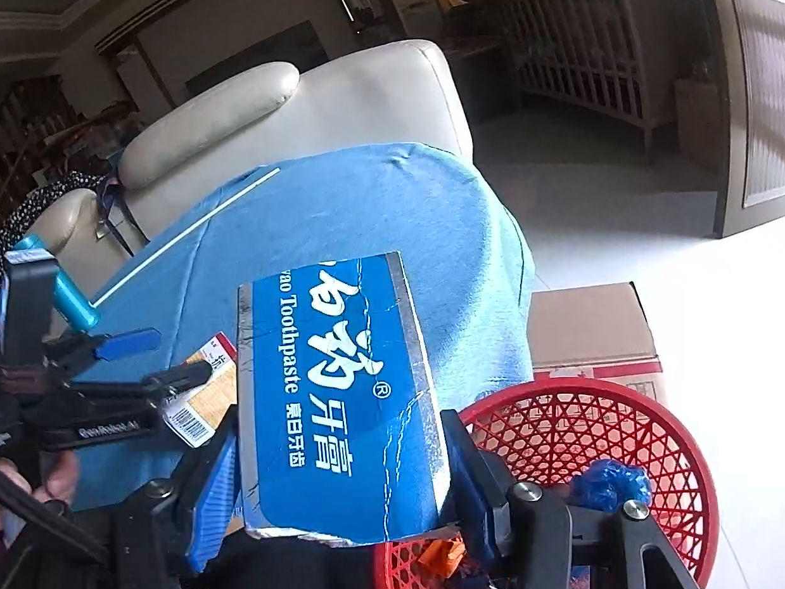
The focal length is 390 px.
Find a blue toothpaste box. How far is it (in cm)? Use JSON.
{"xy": [344, 459], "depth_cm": 9.4}
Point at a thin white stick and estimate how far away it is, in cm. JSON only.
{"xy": [270, 173], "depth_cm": 86.6}
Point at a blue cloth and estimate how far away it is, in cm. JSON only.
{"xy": [355, 201], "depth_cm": 54.6}
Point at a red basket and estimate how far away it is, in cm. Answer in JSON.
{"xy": [548, 428], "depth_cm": 28.5}
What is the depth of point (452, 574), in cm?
25.2
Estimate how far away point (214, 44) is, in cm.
375.6
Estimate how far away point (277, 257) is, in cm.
51.4
